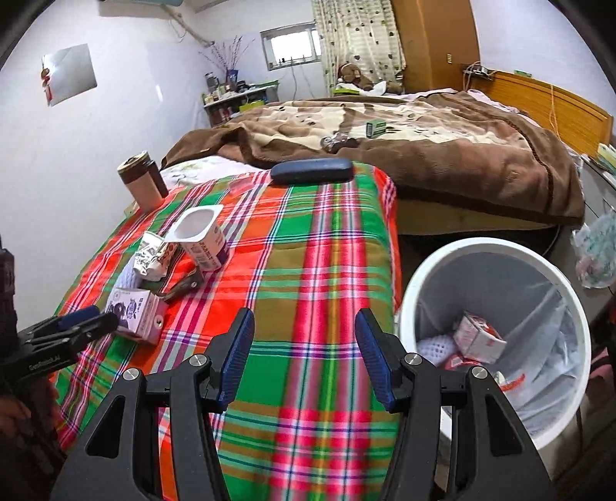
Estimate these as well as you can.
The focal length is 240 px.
(1) Tell me if the surface at [373, 205] is beyond 60 cm from the camera. Answer yes or no.
Solution: No.
(2) Point to the white bin, then give the depth in cm.
Solution: [497, 335], 20.0 cm
(3) distance camera the surface at [407, 297]
[cm]
Solution: ~19.2 cm.
(4) Where along the depth axis is the brown lidded cup, counting from the camera in cm?
Solution: ~42.3 cm.
(5) Point to a brown blanket, then give the depth in cm.
Solution: [404, 143], 60.6 cm
(6) What's the range from the camera to the carton @ [135, 312] in cm?
Solution: ~19.0 cm.
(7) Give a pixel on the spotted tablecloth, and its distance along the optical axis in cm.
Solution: Can't see any spotted tablecloth.
